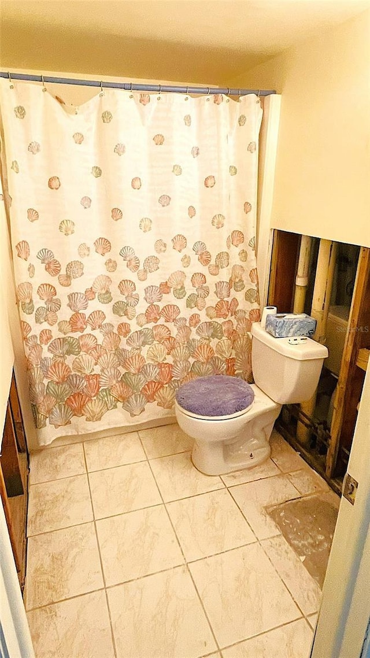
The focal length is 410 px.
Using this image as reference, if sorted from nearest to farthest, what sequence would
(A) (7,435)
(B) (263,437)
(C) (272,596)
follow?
(C) (272,596), (A) (7,435), (B) (263,437)

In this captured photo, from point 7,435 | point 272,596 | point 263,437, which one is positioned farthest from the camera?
point 263,437

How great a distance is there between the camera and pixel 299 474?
7.13 feet

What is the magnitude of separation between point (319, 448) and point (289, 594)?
88 centimetres

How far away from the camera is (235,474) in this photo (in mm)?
2180

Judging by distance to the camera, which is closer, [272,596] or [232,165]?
[272,596]

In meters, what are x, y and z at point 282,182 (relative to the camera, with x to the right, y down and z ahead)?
(0.51, -0.77, 2.16)

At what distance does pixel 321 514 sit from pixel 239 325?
1.07 metres

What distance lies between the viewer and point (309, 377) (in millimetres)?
2043

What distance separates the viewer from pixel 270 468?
2.22 m

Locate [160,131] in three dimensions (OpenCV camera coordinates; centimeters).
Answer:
(-12, -96, 200)

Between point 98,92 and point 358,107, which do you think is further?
point 98,92

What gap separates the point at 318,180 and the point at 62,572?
6.54 feet

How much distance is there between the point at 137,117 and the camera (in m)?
1.96

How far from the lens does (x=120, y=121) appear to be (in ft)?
6.32

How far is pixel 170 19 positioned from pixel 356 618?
190 centimetres

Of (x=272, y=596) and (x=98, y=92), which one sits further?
(x=98, y=92)

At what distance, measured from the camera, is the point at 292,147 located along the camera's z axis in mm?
2055

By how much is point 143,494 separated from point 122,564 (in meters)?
0.39

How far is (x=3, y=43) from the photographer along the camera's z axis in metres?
1.79

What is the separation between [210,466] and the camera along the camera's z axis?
215 cm

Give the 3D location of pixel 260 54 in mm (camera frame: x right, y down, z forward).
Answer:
(367, -1335, 2010)

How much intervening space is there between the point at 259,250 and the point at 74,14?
138cm
